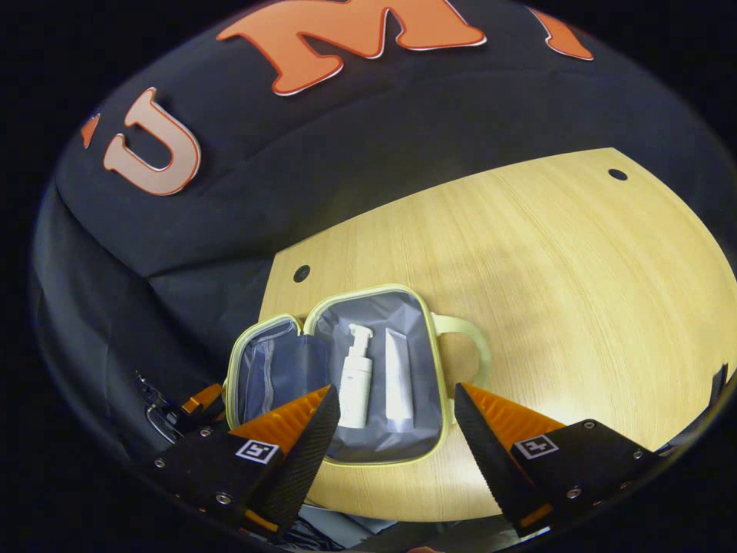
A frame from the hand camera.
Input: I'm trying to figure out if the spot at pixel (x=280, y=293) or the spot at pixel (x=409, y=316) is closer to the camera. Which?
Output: spot at pixel (x=409, y=316)
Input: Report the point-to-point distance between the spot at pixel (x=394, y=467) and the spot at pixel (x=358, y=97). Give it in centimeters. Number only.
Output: 64.2
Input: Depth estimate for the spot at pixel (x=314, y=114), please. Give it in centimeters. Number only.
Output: 31.4
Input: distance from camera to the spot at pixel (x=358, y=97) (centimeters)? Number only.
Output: 29.4
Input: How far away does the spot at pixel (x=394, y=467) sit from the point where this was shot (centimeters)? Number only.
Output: 25.5
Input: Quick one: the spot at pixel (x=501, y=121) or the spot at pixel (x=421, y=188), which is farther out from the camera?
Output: spot at pixel (x=421, y=188)
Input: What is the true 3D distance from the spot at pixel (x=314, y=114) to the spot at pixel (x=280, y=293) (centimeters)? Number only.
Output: 46.4
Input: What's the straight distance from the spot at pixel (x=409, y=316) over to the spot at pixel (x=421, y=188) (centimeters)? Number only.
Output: 34.3
